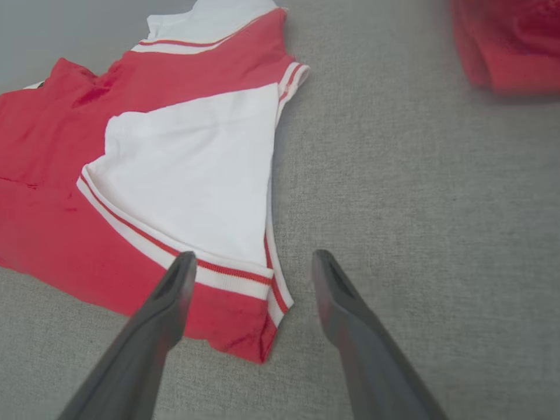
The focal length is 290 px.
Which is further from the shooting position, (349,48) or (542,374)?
(349,48)

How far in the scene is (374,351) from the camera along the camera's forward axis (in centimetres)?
7.1

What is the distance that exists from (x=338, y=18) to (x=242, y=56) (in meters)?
0.087

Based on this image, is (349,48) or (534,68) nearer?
(534,68)

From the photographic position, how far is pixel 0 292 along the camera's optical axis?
217 mm

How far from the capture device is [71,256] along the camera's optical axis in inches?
7.47

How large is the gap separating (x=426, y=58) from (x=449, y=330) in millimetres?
161

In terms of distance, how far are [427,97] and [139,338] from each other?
7.53 inches

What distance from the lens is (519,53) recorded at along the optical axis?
0.452 ft

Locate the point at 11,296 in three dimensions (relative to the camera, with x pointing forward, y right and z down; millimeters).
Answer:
(212, -223, 72)

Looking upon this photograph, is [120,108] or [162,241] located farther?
[120,108]

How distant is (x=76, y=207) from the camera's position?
0.207 meters

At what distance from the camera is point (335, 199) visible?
0.167 meters

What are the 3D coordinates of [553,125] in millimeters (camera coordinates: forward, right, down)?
(152, 136, -42)

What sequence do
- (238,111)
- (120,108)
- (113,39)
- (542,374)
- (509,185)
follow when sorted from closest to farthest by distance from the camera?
(542,374) → (509,185) → (238,111) → (120,108) → (113,39)

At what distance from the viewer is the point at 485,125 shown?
0.161m

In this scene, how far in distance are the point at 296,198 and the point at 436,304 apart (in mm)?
87

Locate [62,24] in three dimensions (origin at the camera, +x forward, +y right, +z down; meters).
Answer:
(0.584, -0.489, -0.422)

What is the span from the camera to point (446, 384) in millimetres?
128

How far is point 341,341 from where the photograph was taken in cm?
8.2

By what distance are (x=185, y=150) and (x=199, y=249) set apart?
0.072 meters

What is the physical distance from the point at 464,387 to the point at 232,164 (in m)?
0.160

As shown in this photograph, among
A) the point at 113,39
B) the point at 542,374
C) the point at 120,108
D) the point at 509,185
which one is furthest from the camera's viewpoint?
the point at 113,39
